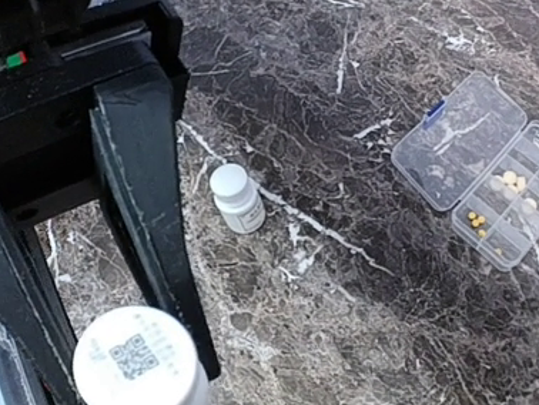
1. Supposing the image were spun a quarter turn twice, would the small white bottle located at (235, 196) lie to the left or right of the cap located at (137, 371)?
left
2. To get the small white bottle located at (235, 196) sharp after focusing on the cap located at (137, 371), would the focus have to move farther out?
yes
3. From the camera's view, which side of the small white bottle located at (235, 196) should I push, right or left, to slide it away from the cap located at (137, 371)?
left
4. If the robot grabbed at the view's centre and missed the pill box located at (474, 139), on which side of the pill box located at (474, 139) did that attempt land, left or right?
left
